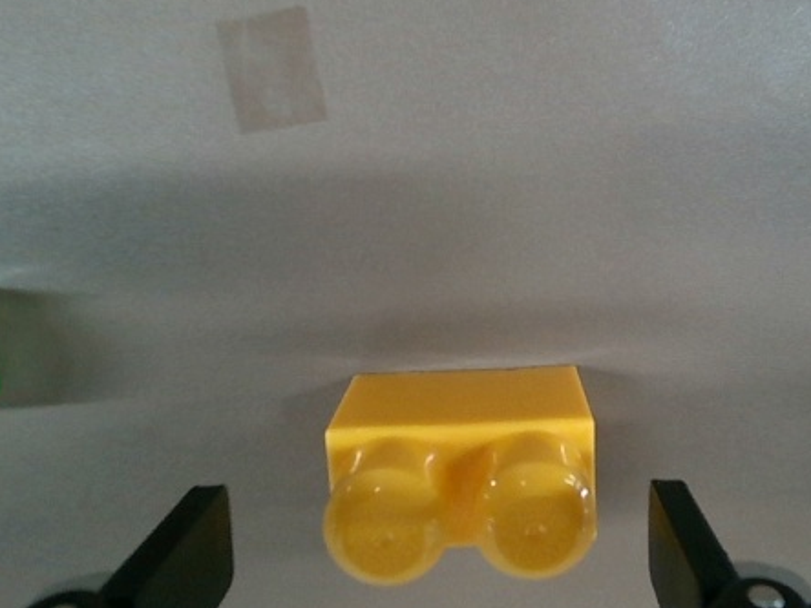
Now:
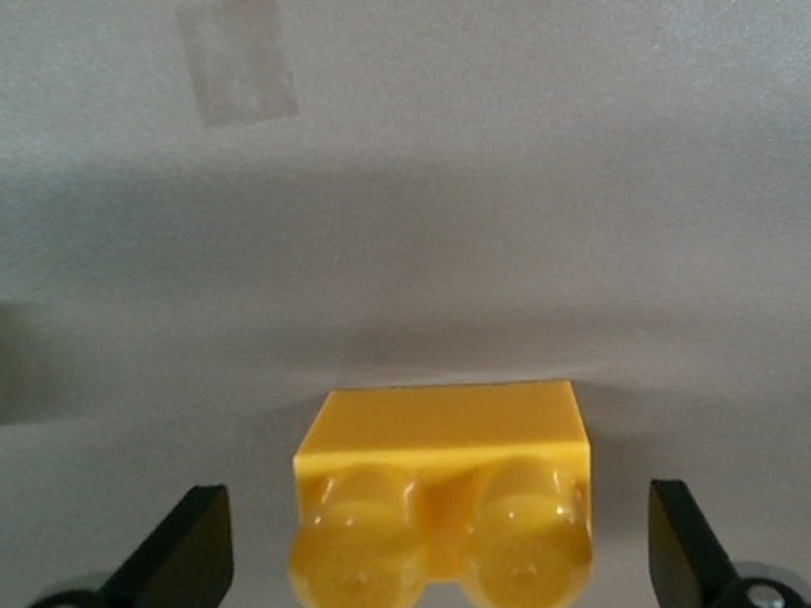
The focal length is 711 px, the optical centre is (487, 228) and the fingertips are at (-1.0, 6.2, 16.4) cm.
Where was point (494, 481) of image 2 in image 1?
[507, 452]
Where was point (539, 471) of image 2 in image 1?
[548, 445]
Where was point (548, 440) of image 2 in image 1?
[556, 418]
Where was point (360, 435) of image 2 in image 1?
[385, 413]
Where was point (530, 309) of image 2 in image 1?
[539, 300]
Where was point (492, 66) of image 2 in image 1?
[505, 76]
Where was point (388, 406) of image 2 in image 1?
[408, 387]
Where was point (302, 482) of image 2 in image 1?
[333, 454]
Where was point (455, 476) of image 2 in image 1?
[471, 449]
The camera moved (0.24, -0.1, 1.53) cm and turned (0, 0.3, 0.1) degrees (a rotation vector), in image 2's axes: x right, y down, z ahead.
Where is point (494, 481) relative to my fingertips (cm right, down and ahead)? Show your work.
Match in image 1: (507, 452)
Lens distortion: small
With the camera's turn undone = (507, 452) rotated by (0, -0.3, -0.1) degrees = (504, 452)
Disparity in y = 452 - 481 = -29 px
Pixels from centre = 452 - 228 = 224 px
Depth = (focal length * move down - pixels from centre * move ahead) / disparity = (711 * (-0.1) - 224 * 1.53) / (-29) = (-71.1 - 342.72) / (-29) = -413.82 / (-29) = 14.3 cm
Right of the camera = (x - centre x) * depth / focal length = (494 - 487) * 14.3 / 711 = 0.1 cm
Down from the camera = (y - centre y) * depth / focal length = (481 - 228) * 14.3 / 711 = 5.1 cm
Offset = (right, down, depth) - fingertips = (0.1, 5.1, 14.3) - (-1.0, 6.2, 16.4) = (1.1, -1.1, -2.1) cm
Is that point where the fingertips would close? maybe
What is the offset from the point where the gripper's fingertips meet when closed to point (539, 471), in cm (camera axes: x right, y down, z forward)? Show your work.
Match in image 1: (548, 445)
Lens distortion: small
With the camera's turn undone = (548, 445) rotated by (0, -0.3, -0.1) degrees = (545, 445)
Disparity in y = 445 - 471 = -26 px
Pixels from centre = 445 - 228 = 217 px
Depth = (focal length * move down - pixels from centre * move ahead) / disparity = (711 * (-0.1) - 217 * 1.53) / (-26) = (-71.1 - 332.01) / (-26) = -403.11 / (-26) = 15.5 cm
Right of the camera = (x - centre x) * depth / focal length = (539 - 487) * 15.5 / 711 = 1.1 cm
Down from the camera = (y - centre y) * depth / focal length = (471 - 228) * 15.5 / 711 = 5.3 cm
Offset = (right, down, depth) - fingertips = (1.1, 5.3, 15.5) - (-1.0, 6.2, 16.4) = (2.1, -0.9, -0.9) cm
Is that point where the fingertips would close? maybe
